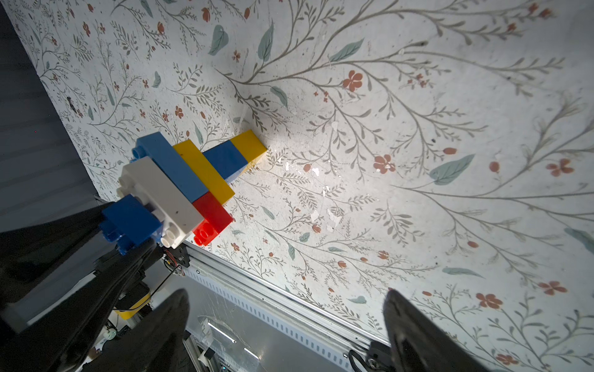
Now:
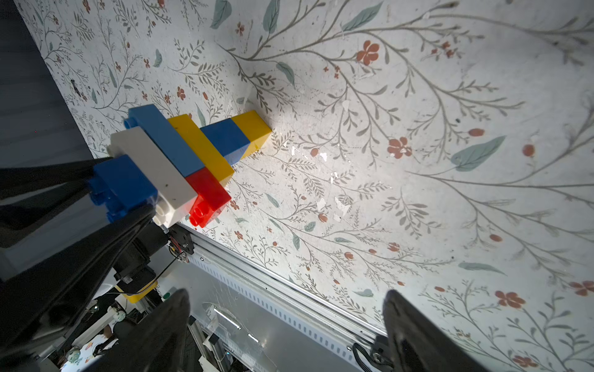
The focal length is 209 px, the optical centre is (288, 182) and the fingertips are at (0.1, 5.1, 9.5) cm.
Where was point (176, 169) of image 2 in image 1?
[184, 196]
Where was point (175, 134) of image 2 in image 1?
[181, 161]
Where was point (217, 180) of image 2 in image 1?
[220, 203]
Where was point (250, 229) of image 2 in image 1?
[246, 240]
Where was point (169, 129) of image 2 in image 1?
[175, 157]
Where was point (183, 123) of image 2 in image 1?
[188, 149]
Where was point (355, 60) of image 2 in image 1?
[341, 87]
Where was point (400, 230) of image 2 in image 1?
[388, 239]
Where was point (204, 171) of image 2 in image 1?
[208, 195]
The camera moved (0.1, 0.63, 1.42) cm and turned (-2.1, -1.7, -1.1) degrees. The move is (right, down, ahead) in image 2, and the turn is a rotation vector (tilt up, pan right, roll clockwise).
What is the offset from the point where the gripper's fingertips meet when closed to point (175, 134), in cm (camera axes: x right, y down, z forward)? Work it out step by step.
Same point in image 1: (181, 161)
Lens distortion: small, but non-square pixels can throw off triangulation
Depth by eye ≈ 14.1 cm
Right of the camera ≈ -7.6 cm
Down from the camera ≈ -3.0 cm
From the fingertips = (right, down, depth) - fingertips = (-7.6, -3.0, 14.1) - (0.1, 5.1, 9.5) = (-7.7, -8.1, 4.6) cm
Between the fingers? no
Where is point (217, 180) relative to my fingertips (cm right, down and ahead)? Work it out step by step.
Same point in image 1: (220, 203)
Lens distortion: small, but non-square pixels can throw off triangulation
Depth by eye ≈ 14.3 cm
Right of the camera = (x - centre x) × depth / focal length = (217 - 288) × 14.3 / 209 = -4.9 cm
Down from the camera = (y - centre y) × depth / focal length = (180 - 182) × 14.3 / 209 = -0.1 cm
From the fingertips = (right, down, depth) - fingertips = (-4.9, -0.1, 14.3) - (0.1, 5.1, 9.5) = (-5.0, -5.2, 4.8) cm
Between the fingers? no
